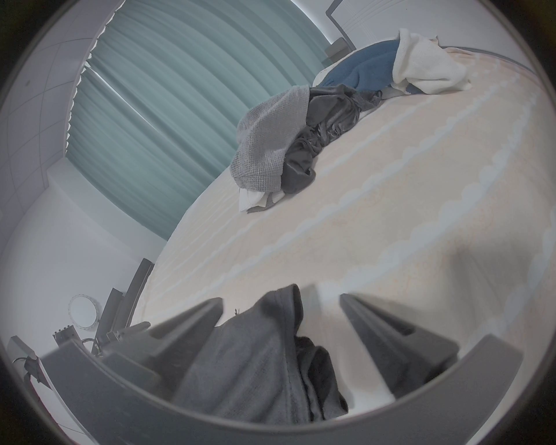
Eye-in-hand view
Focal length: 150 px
Question: What's the camera depth reading for pixel (254, 220), in mm? Leave out the unit.
Answer: 252

Question: What's the camera depth reading for pixel (379, 160), in mm? Leave out the unit.
Answer: 143

Question: What's the camera depth reading for pixel (212, 126), in mm? Leave out the unit.
Answer: 1190

Question: What's the camera depth reading for pixel (263, 262), in mm? Leave out the unit.
Answer: 175

Question: What's the camera depth reading for pixel (170, 162), in mm? Leave out the unit.
Answer: 1372

Question: What's the camera depth reading for pixel (349, 113), in mm? Leave out the unit.
Answer: 216

Question: Camera-to-pixel (345, 254) range, in mm? Leave out the unit.
Answer: 114

Question: How far is pixel (212, 126) from pixel (345, 254), in mm? Leave out the unit.
Answer: 1565

